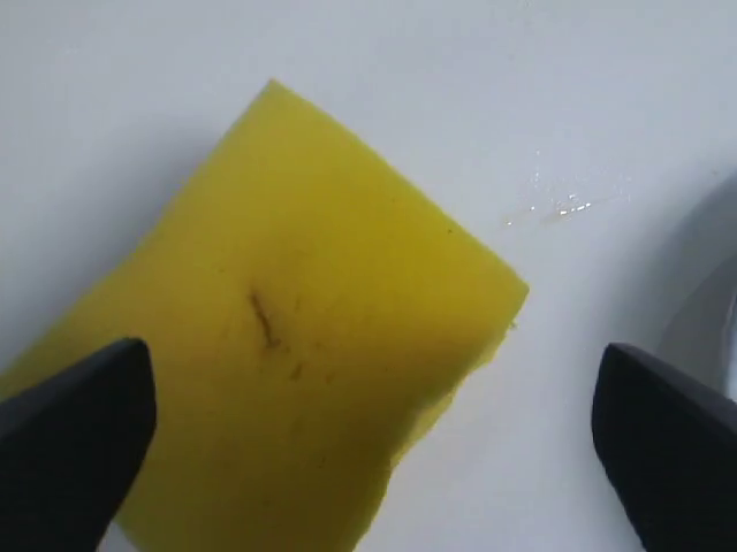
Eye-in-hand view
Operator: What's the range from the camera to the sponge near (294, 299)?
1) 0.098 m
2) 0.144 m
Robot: 2
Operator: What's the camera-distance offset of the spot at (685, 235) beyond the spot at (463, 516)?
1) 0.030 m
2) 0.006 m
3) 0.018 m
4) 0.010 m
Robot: 1
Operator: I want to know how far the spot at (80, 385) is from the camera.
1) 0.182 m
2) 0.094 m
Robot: 2
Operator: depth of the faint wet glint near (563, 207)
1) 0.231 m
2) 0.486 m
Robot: 1
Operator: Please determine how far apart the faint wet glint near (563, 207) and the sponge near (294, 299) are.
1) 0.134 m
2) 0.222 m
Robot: 1
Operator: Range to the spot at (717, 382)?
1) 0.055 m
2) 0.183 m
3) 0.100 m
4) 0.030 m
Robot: 2
